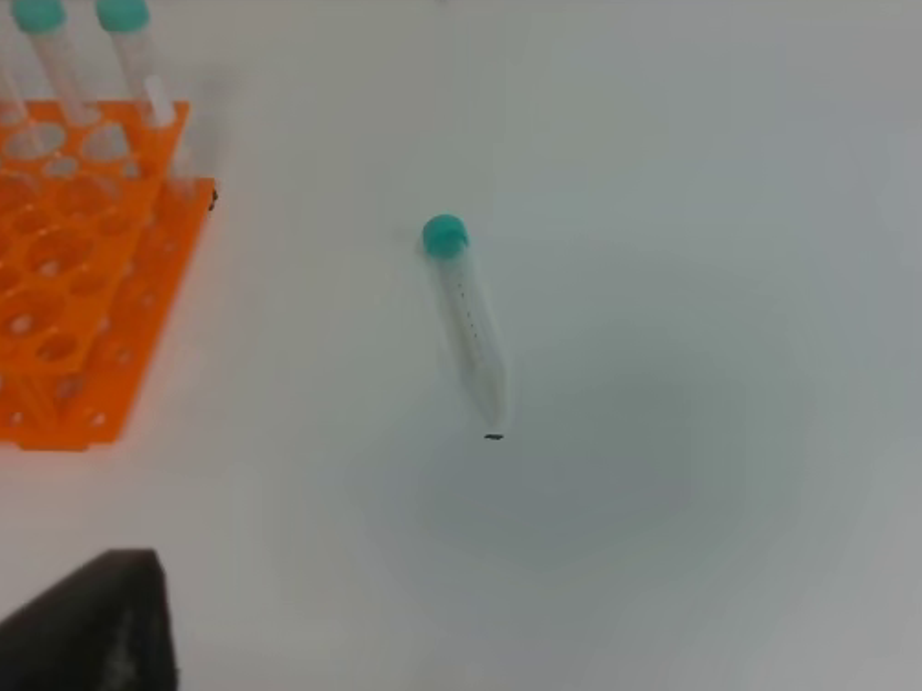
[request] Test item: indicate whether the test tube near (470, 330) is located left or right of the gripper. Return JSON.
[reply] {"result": "left"}
